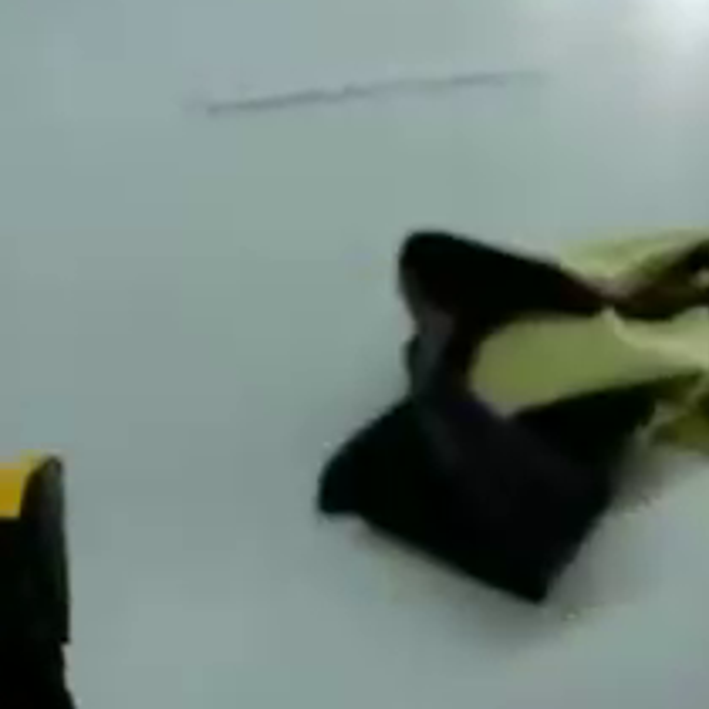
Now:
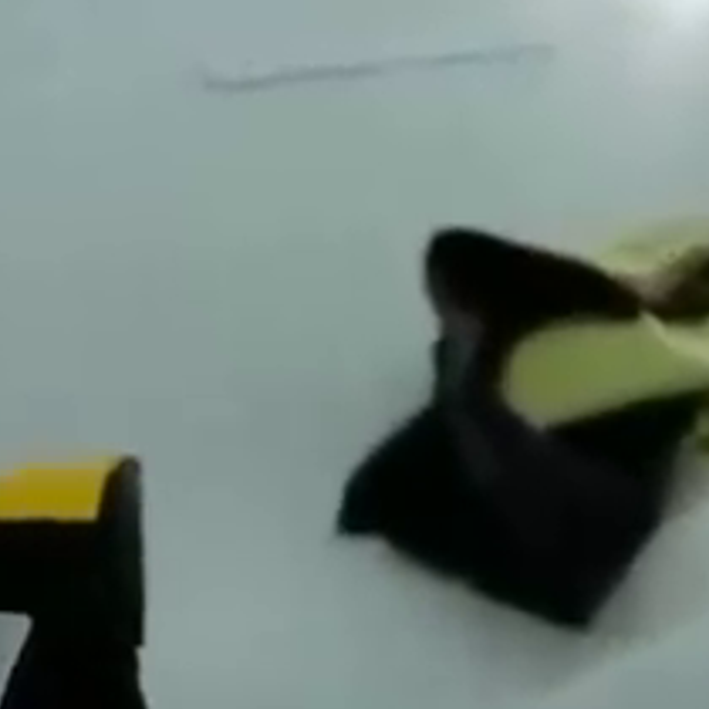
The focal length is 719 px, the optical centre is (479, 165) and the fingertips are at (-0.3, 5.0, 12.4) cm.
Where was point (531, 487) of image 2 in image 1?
[495, 472]
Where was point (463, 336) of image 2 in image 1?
[433, 332]
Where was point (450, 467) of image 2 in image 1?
[423, 454]
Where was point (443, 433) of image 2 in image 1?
[415, 423]
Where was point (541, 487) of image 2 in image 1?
[505, 472]
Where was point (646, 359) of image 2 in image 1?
[604, 352]
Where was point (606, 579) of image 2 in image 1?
[560, 556]
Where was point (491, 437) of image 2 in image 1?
[454, 425]
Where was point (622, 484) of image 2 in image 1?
[576, 469]
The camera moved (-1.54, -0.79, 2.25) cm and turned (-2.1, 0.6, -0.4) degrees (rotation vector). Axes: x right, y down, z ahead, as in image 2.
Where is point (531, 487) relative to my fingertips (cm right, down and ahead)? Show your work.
In image 1: (495, 472)
Lens distortion: too large to triangulate
Depth by eye ≈ 20.2 cm
Right of the camera ≈ 1.6 cm
Down from the camera ≈ 9.8 cm
Offset = (right, down, depth) - fingertips = (1.6, 9.8, 20.2) - (-0.3, 5.0, 12.4) = (1.9, 4.8, 7.8) cm
Between the fingers? no
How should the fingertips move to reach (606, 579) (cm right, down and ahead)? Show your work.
In image 1: (560, 556)
Lens distortion: too large to triangulate
Depth by eye ≈ 19.2 cm
Right of the camera ≈ 3.9 cm
Down from the camera ≈ 12.7 cm
Offset = (right, down, depth) - fingertips = (3.9, 12.7, 19.2) - (-0.3, 5.0, 12.4) = (4.2, 7.7, 6.8) cm
Between the fingers? no
